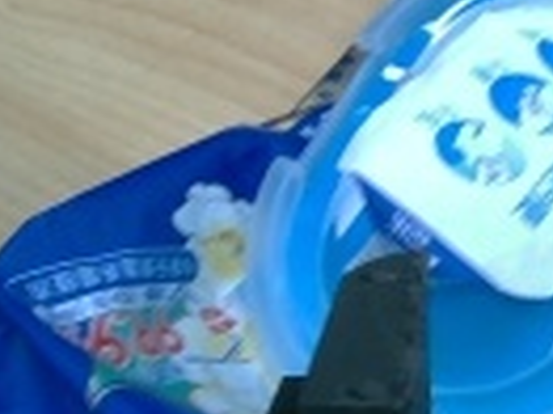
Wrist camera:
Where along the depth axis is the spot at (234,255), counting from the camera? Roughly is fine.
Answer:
The camera is 0.17 m from the spot at (234,255).
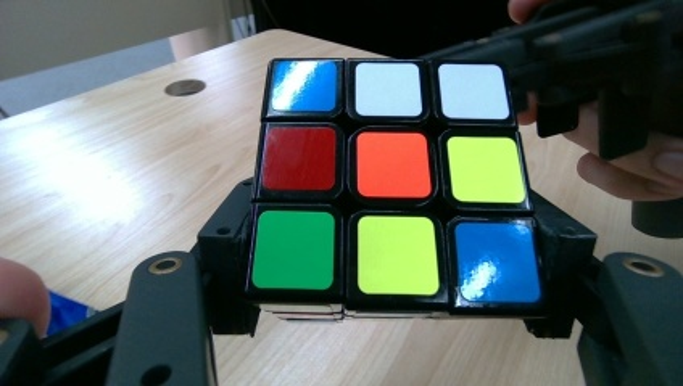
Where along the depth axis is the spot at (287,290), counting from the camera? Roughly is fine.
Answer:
The camera is 0.07 m from the spot at (287,290).
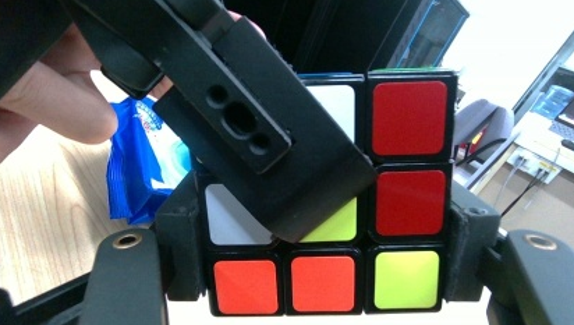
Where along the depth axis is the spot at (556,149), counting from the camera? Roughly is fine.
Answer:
The camera is 1.22 m from the spot at (556,149).
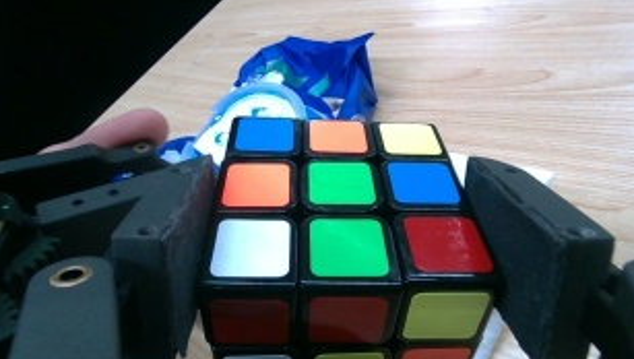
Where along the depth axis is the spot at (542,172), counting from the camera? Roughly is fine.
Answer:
The camera is 0.23 m from the spot at (542,172).
